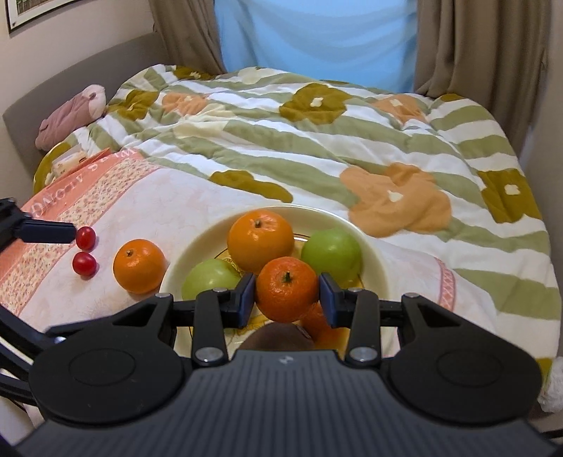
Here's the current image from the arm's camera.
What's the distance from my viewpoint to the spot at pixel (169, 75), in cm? I'd estimate 117.3 centimeters.
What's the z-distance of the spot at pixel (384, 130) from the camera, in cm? Looks like 67.1 centimeters.
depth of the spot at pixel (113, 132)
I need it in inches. The depth is 34.0 inches.
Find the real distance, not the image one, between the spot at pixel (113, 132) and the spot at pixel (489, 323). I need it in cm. It comes to 121.1 centimeters.
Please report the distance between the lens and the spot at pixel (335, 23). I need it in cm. Estimated at 105.2 centimeters.
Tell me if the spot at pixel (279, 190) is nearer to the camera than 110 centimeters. Yes.
